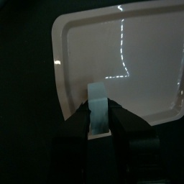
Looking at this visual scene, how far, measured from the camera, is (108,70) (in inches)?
6.88

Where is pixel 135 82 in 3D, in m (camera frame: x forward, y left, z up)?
(0.187, -0.071, 0.011)

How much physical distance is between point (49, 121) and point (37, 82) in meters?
0.052

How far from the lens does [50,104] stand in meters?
0.180

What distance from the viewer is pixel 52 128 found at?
0.192 metres

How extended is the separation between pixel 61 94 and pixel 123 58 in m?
0.102

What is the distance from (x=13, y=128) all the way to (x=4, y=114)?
0.021 m

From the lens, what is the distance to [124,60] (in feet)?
0.573

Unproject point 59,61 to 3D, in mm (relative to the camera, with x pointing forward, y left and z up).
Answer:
(154, 45, 31)

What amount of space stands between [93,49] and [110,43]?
26 mm

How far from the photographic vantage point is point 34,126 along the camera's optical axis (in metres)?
0.186

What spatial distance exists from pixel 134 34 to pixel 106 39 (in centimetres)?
4.3

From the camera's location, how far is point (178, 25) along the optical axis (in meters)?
0.173

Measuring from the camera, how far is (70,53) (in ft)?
0.526

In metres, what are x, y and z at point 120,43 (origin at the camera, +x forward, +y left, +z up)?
(0.167, -0.041, 0.053)

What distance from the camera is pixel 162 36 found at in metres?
0.174

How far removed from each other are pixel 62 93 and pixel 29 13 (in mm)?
89

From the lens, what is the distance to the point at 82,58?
0.165 metres
